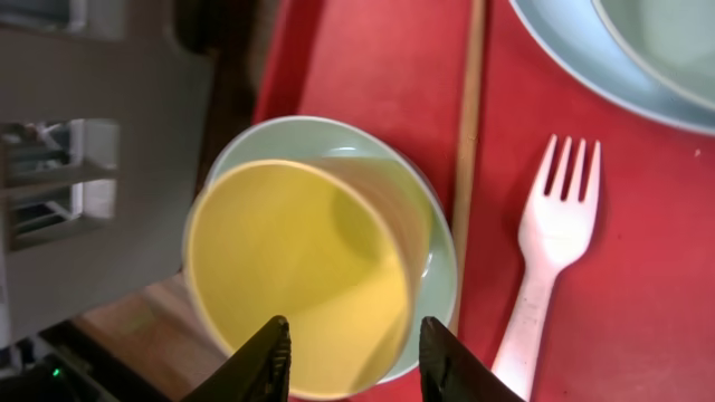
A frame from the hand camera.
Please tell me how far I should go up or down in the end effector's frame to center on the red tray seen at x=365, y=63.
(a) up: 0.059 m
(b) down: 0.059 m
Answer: (a)
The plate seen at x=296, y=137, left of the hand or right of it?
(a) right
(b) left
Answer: (b)
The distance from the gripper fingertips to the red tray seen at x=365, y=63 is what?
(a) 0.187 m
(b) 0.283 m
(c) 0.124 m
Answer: (c)
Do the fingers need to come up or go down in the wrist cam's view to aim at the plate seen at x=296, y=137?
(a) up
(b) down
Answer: (a)
